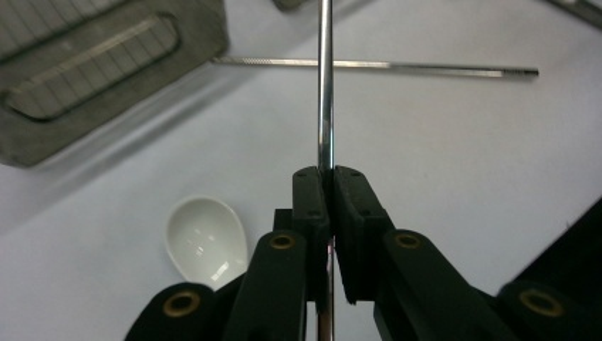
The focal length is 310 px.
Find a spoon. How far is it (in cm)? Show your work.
Location: (206, 232)
Opposite edges: (166, 243), (246, 243)
Span in the image = 246 − 166 = 80 px
Physical span ≈ 4.6 cm
Distance from the camera = focal length × physical span / span in the image = 310 × 4.6 / 80 = 17.8 cm
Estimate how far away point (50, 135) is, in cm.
16.5
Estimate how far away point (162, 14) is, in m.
0.146
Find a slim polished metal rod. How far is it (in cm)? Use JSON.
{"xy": [403, 67], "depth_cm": 22.2}
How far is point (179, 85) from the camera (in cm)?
20.2
